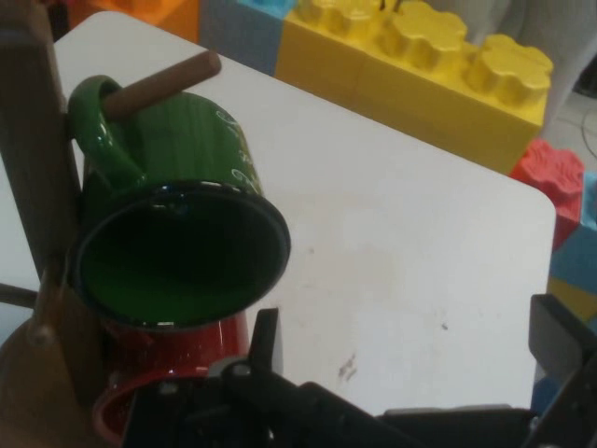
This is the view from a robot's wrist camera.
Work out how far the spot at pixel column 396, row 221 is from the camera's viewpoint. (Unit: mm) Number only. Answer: 597
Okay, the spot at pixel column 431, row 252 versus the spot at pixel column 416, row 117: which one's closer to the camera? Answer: spot at pixel column 431, row 252
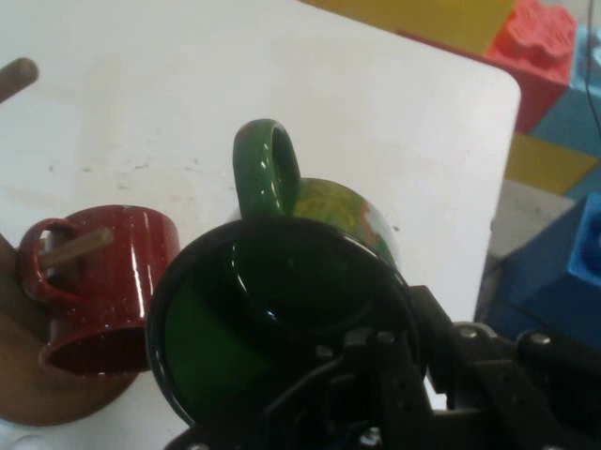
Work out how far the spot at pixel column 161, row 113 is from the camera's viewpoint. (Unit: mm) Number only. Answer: 567
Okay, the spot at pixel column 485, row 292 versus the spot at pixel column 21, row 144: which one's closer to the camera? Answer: spot at pixel column 21, row 144
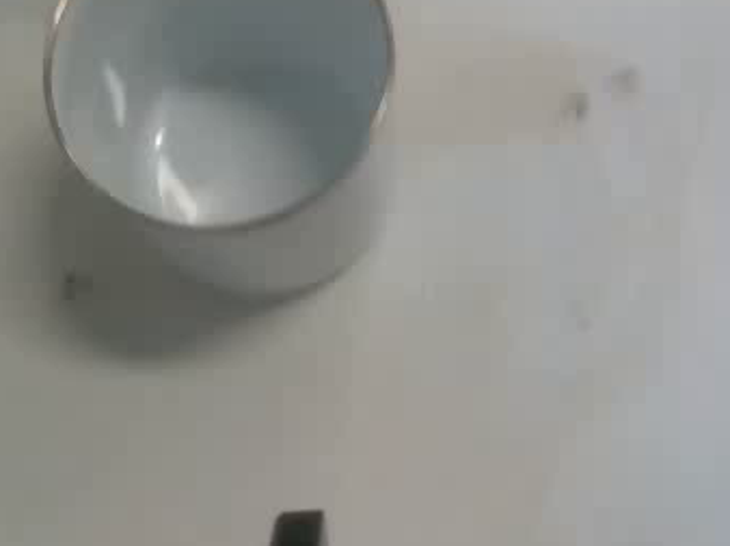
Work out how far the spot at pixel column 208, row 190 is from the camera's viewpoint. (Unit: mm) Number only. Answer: 487
